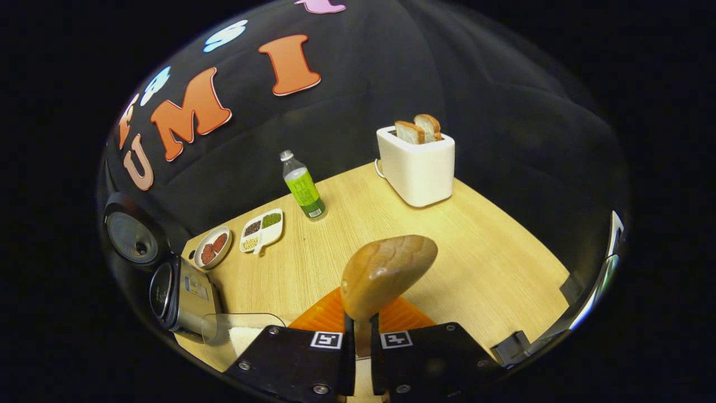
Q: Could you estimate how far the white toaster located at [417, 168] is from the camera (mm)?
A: about 322 millimetres
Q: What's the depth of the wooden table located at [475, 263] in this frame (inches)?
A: about 9.8 inches
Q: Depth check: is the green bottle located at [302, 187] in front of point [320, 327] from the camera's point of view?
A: no
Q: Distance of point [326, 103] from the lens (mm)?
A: about 488 millimetres
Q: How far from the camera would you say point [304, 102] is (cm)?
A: about 46.3 centimetres
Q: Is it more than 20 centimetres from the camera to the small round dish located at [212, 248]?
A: yes
